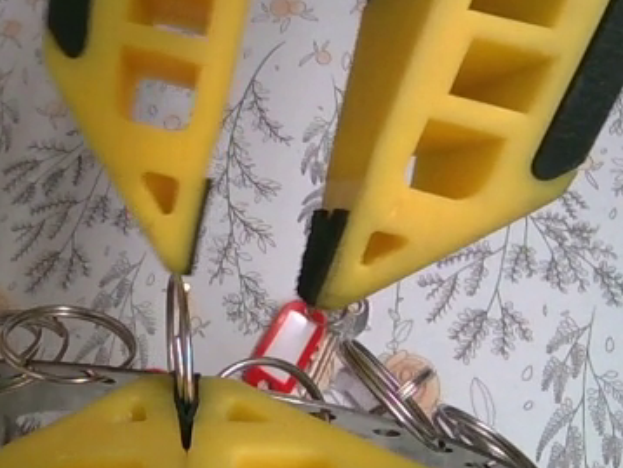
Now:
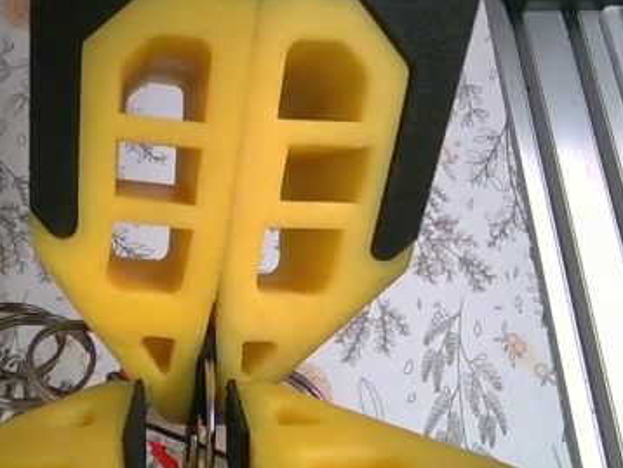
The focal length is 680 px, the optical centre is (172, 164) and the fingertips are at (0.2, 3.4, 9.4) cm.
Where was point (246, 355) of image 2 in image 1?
[371, 245]
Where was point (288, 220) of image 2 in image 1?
[451, 114]
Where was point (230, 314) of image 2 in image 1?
[370, 196]
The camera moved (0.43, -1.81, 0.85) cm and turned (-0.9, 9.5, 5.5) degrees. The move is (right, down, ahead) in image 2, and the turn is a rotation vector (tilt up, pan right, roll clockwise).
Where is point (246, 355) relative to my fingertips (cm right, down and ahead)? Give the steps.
In image 1: (371, 245)
Lens distortion: small
Without the rotation = (371, 245) rotated by (0.9, -9.5, -5.5) degrees = (259, 218)
Disparity in y = 218 - 355 = -137 px
Pixels from centre = 218 - 164 = 54 px
Depth = (focal length * move down - pixels from centre * move ahead) / disparity = (680 * (-1.81) - 54 * 0.85) / (-137) = (-1230.8 - 45.9) / (-137) = -1276.7 / (-137) = 9.3 cm
Right of the camera = (x - centre x) * depth / focal length = (246 - 172) * 9.3 / 680 = 1.0 cm
Down from the camera = (y - centre y) * depth / focal length = (355 - 164) * 9.3 / 680 = 2.6 cm
Offset = (right, down, depth) - fingertips = (1.0, 2.6, 9.3) - (0.2, 3.4, 9.4) = (0.8, -0.8, -0.1) cm
Would the fingertips close on that exact spot? yes
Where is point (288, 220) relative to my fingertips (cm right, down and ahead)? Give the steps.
In image 1: (451, 114)
Lens distortion: small
Without the rotation = (451, 114) rotated by (0.9, -9.5, -5.5) degrees = (321, 86)
Disparity in y = 86 - 220 = -134 px
Pixels from centre = 86 - 164 = -78 px
Depth = (focal length * move down - pixels from centre * move ahead) / disparity = (680 * (-1.81) - (-78) * 0.85) / (-134) = (-1230.8 - (-66.3)) / (-134) = -1164.5 / (-134) = 8.7 cm
Right of the camera = (x - centre x) * depth / focal length = (288 - 172) * 8.7 / 680 = 1.5 cm
Down from the camera = (y - centre y) * depth / focal length = (220 - 164) * 8.7 / 680 = 0.7 cm
Offset = (right, down, depth) - fingertips = (1.5, 0.7, 8.7) - (0.2, 3.4, 9.4) = (1.3, -2.7, -0.7) cm
Would the fingertips close on that exact spot? no
